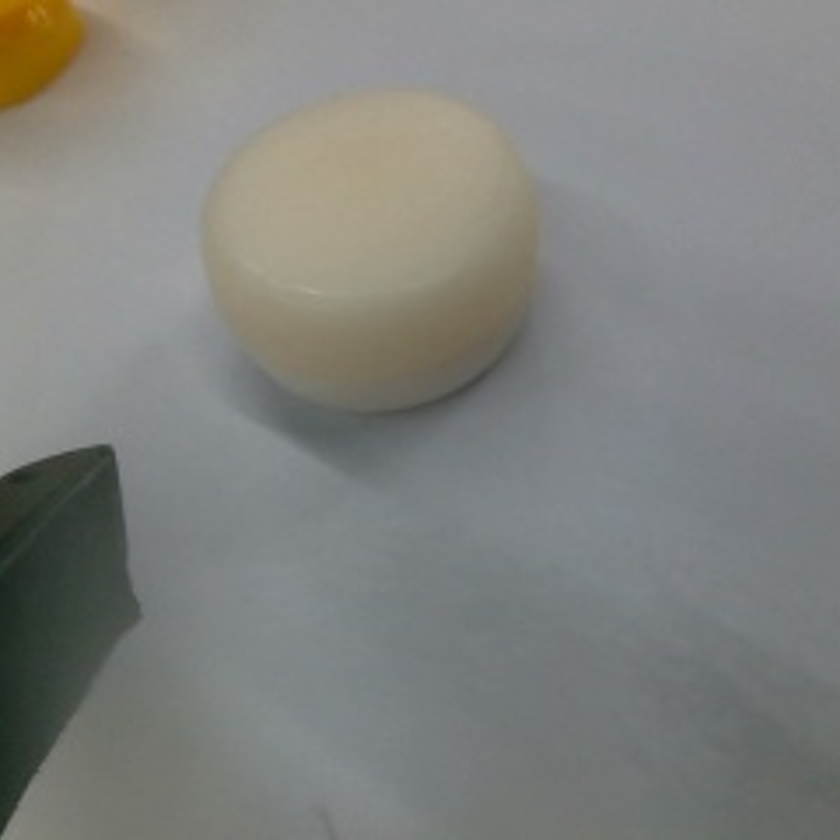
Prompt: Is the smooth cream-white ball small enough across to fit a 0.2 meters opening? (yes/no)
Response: Yes

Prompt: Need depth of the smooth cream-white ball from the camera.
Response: 0.141 meters

